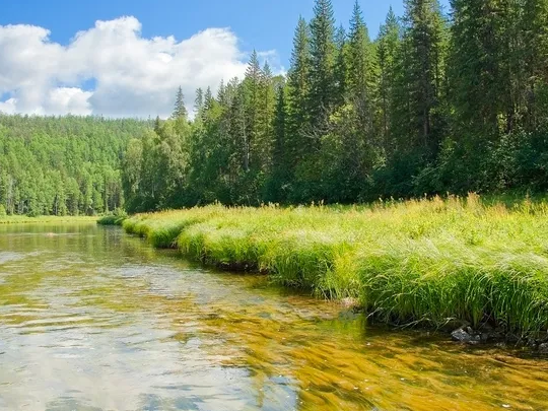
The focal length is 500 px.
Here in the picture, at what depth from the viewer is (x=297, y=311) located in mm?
10729

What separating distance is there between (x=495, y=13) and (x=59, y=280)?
3178 cm

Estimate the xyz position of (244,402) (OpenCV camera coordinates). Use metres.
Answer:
(-0.35, 2.28, 5.76)

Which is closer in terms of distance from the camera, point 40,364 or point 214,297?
point 40,364

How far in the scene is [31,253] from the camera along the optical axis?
27323 mm

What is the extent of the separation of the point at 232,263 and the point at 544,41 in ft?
89.3

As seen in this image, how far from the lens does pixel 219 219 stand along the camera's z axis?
2441cm

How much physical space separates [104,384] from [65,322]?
13.7 ft

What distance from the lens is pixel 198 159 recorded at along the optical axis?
7496 cm

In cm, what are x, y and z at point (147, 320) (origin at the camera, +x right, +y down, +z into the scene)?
(-260, 236, 1024)

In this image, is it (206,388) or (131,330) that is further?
(131,330)

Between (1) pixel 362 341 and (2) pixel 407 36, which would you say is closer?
(1) pixel 362 341

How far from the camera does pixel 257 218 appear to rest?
21.3 metres

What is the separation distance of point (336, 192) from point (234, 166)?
28.7 meters

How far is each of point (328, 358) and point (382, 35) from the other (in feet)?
218

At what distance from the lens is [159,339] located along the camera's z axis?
8.66 m

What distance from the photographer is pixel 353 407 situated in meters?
5.50

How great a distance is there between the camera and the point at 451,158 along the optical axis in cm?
3397

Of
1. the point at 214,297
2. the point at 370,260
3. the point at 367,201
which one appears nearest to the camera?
the point at 370,260

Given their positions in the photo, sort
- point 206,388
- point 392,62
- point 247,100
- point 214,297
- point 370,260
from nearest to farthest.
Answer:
point 206,388 < point 370,260 < point 214,297 < point 392,62 < point 247,100

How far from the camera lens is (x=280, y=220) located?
18.9 meters

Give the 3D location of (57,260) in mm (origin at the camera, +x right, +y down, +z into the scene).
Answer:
(-10049, 2541, 23154)

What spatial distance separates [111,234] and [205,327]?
40517mm
